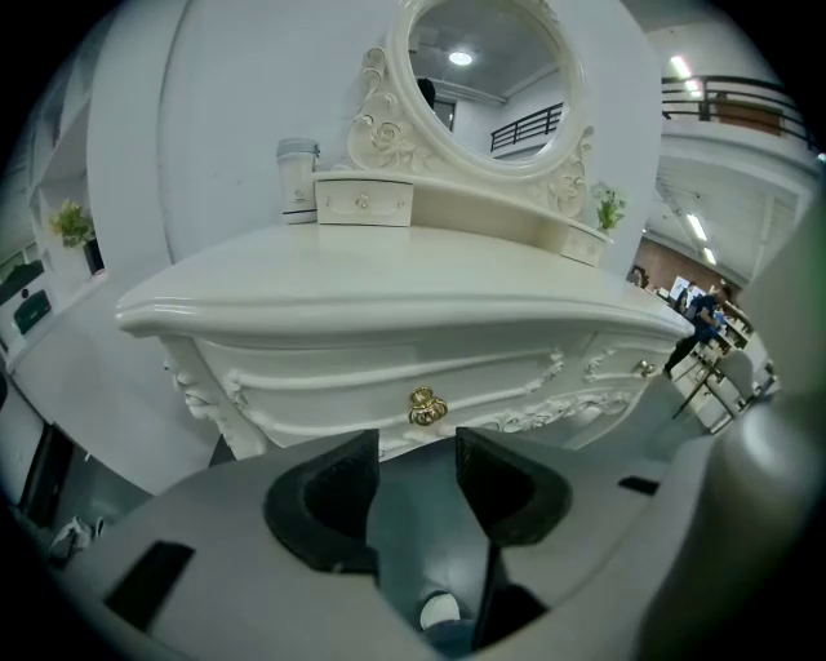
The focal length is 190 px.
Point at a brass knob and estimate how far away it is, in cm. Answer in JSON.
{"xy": [429, 409], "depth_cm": 14.4}
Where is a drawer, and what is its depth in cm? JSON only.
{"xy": [345, 200], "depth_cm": 28.8}
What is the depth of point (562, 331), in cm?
14.9
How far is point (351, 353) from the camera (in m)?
0.110
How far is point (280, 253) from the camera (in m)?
0.152
